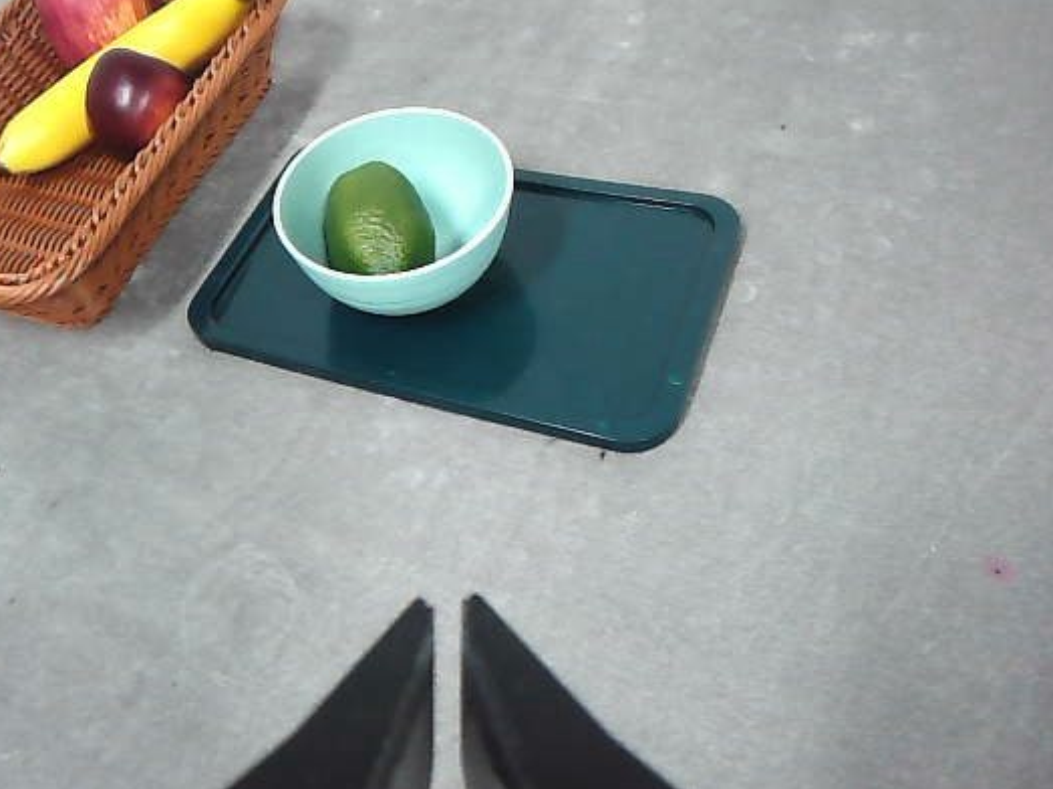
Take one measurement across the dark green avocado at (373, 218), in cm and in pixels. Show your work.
Physical span ≈ 5.3 cm
Endpoints: (325, 218), (429, 218)
Apparent span = 429 - 325 = 104 px
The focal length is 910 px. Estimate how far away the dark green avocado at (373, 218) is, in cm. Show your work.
Distance from the camera = focal length · physical span / apparent span = 910 · 5.3 / 104 = 46.4 cm
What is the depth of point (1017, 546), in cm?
36.0
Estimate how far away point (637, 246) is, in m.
0.478
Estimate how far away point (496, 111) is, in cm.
56.6
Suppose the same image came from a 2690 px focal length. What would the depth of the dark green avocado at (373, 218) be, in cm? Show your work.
Distance from the camera = focal length · physical span / apparent span = 2690 · 5.3 / 104 = 137.1 cm
